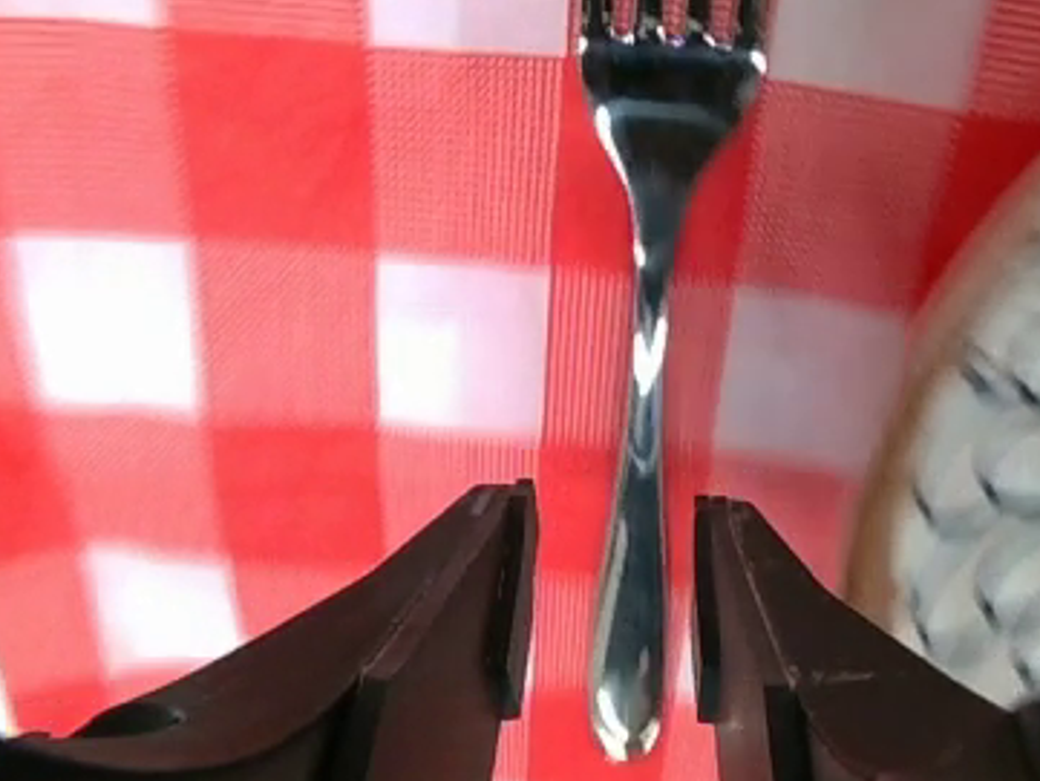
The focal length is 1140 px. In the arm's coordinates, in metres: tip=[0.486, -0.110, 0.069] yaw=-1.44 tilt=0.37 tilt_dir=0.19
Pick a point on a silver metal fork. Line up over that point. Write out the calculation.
Silver metal fork: pixel (666, 90)
Where the gripper would land: (621, 370)
Offset right in the image ≈ 0.007 m
Offset up in the image ≈ 0.046 m
Image right, in the arm's axes = (cos(yaw), sin(yaw)) = (cos(-1.44), sin(-1.44)) = (0.130, -0.991)
Image up, in the arm's axes = (-sin(yaw), cos(yaw)) = (0.991, 0.130)
Move = offset right × image right + offset up × image up = 0.007 × (0.130, -0.991) + 0.046 × (0.991, 0.130) = (0.046, -0.001) m
New position = tip + move = (0.486, -0.110) + (0.046, -0.001) = (0.532, -0.111) m
Distance to move = √(0.046² + (-0.001)²) = 0.046 m
Lined up already (within 0.02 m)? 0.046 ≥ 0.02, so no
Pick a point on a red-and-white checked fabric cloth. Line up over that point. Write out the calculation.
Red-and-white checked fabric cloth: pixel (154, 4)
Where the gripper would land: (621, 370)
Offset right in the image ≈ -0.065 m
Offset up in the image ≈ 0.058 m
Image right, in the arm's axes = (cos(yaw), sin(yaw)) = (cos(-1.44), sin(-1.44)) = (0.130, -0.991)
Image up, in the arm's axes = (-sin(yaw), cos(yaw)) = (0.991, 0.130)
Move = offset right × image right + offset up × image up = -0.065 × (0.130, -0.991) + 0.058 × (0.991, 0.130) = (0.049, 0.072) m
New position = tip + move = (0.486, -0.110) + (0.049, 0.072) = (0.535, -0.038) m
Distance to move = √(0.049² + 0.072²) = 0.087 m
Lined up already (within 0.02 m)? 0.087 ≥ 0.02, so no
